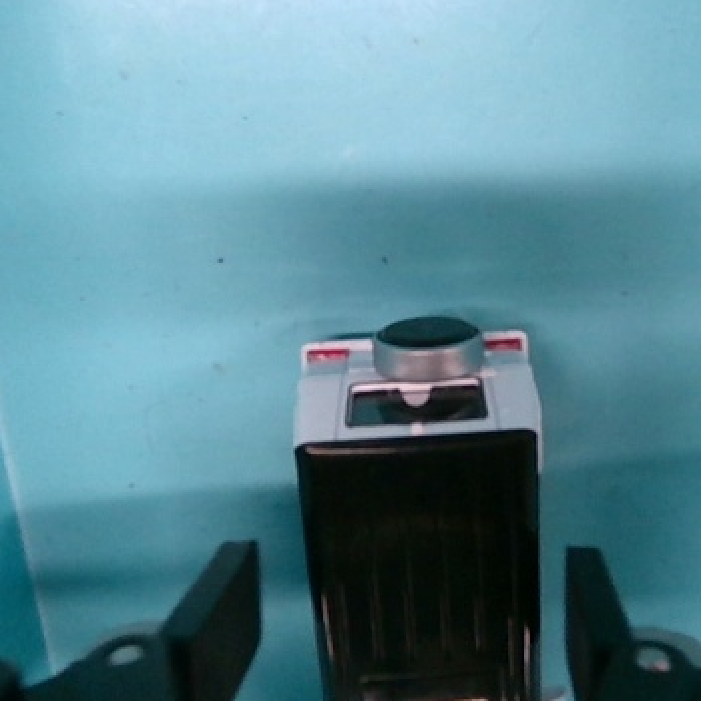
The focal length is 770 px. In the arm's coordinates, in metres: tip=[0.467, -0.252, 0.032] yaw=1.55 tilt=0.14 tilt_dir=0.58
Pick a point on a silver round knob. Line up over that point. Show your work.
Silver round knob: pixel (419, 349)
Where the gripper would land: (416, 584)
Error right in the image ≈ 0.002 m
Error up in the image ≈ 0.052 m
Image right, in the arm's axes = (cos(yaw), sin(yaw)) = (cos(1.55), sin(1.55)) = (0.021, 1.000)
Image up, in the arm's axes = (-sin(yaw), cos(yaw)) = (-1.000, 0.021)
Move = error right · image right + error up · image up = 0.002 · (0.021, 1.000) + 0.052 · (-1.000, 0.021) = (-0.052, 0.003) m
Goal = tip + move = (0.467, -0.252) + (-0.052, 0.003) = (0.415, -0.249) m
Distance to move = √((-0.052)² + 0.003²) = 0.052 m
Lined up before the move (within 0.02 m)? 0.052 ≥ 0.02, so no
